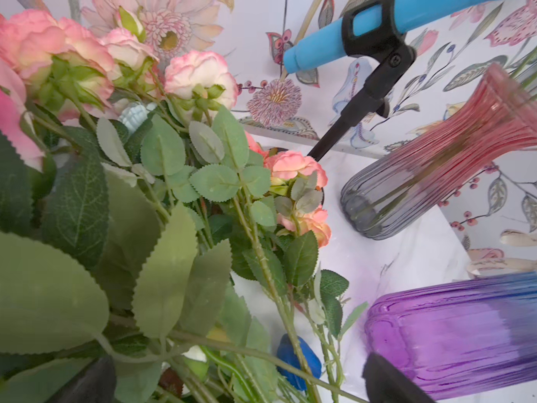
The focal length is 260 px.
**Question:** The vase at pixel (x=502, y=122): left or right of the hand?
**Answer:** right

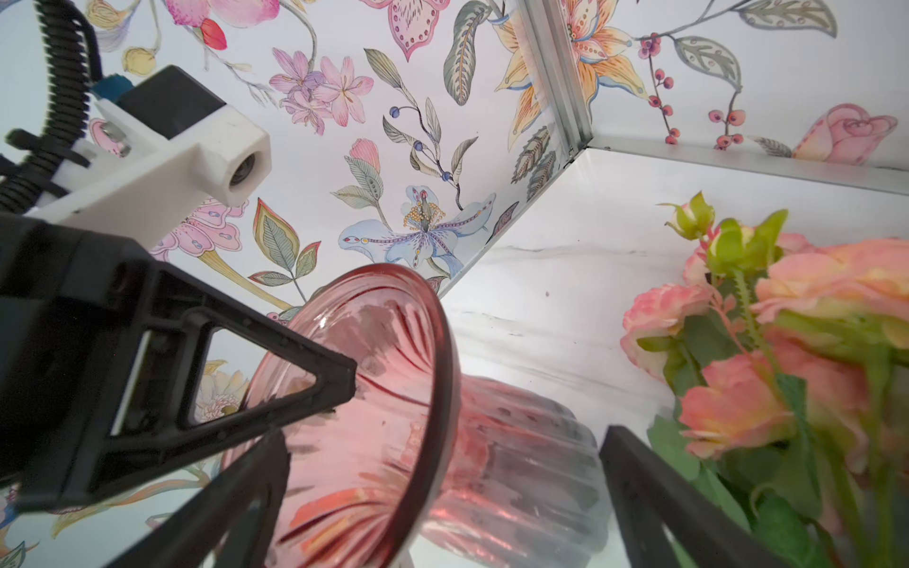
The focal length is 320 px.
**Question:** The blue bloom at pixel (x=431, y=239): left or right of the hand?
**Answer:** left

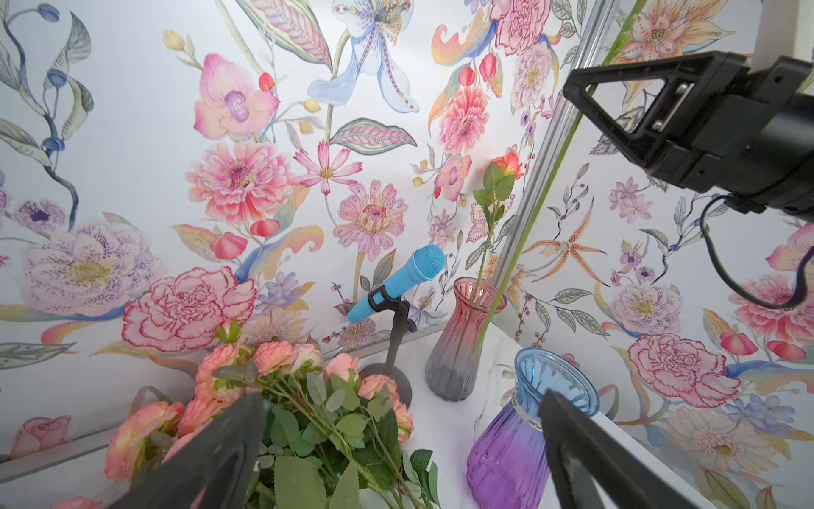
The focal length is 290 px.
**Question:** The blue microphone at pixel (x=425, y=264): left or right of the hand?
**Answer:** right

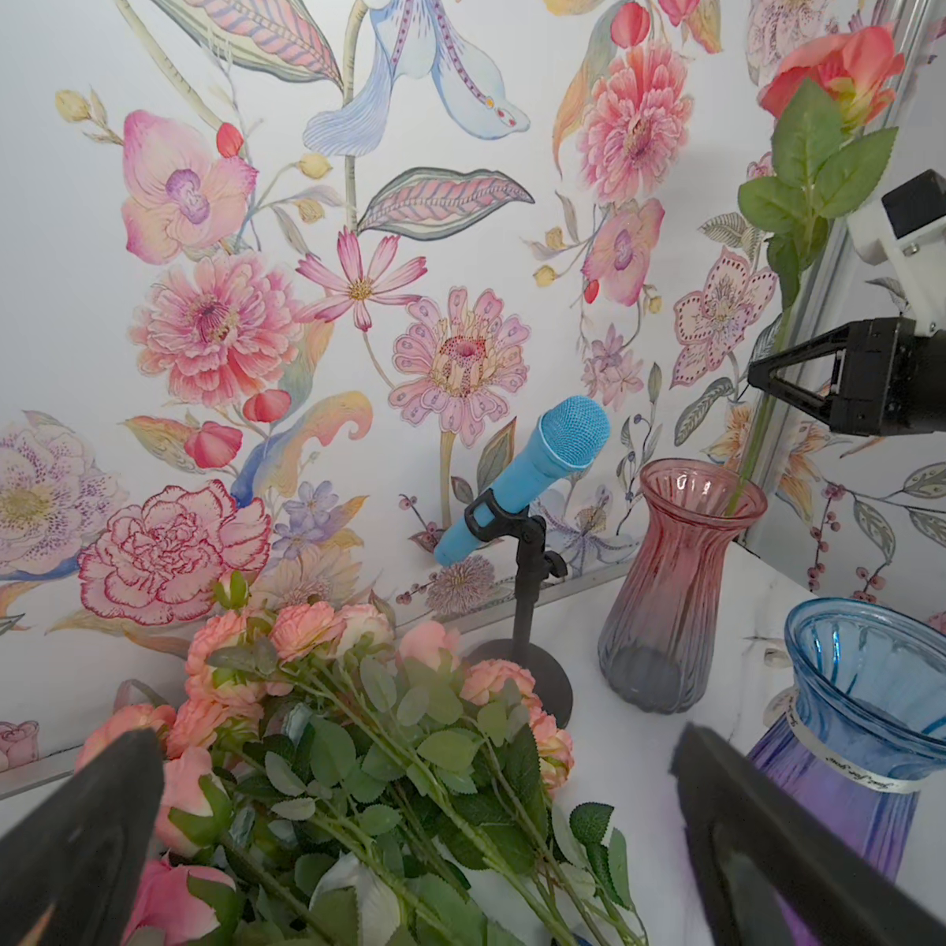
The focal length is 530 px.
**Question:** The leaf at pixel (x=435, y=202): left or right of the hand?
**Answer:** right

